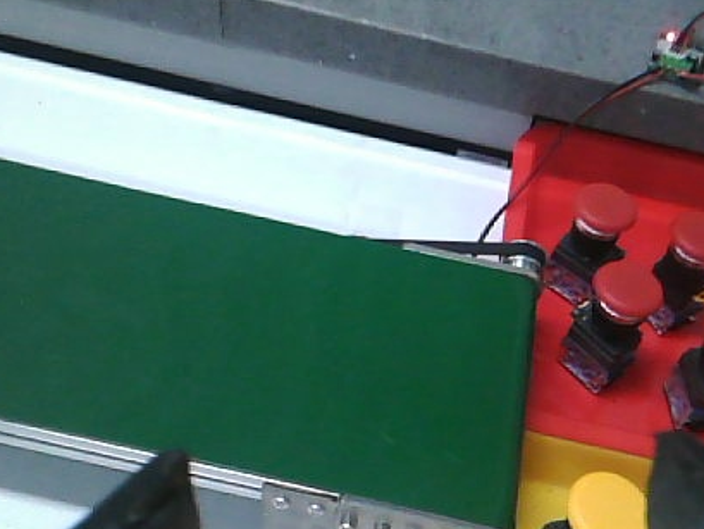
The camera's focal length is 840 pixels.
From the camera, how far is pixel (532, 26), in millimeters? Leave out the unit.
558

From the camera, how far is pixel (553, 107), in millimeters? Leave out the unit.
551

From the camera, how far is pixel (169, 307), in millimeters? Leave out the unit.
427

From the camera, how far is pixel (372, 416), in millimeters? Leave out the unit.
393

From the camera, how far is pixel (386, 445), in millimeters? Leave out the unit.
382

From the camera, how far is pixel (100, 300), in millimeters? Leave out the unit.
427

